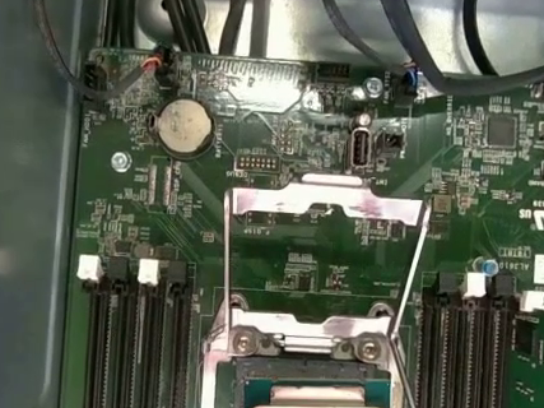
When point <9, 64> and point <306, 161> are compared by distance to the camera, the closer is point <9, 64>.
From the viewpoint of this photo, point <68, 69> is 171 mm away.
From the camera's viewpoint, the farther of point <407, 213> and point <231, 72> is point <231, 72>.
Point <459, 139> is at a depth of 197 mm.
The distance between the lens and point <365, 134> is 183 mm.
The Euclidean distance from point <306, 161> to point <459, 139> measures 61 mm.
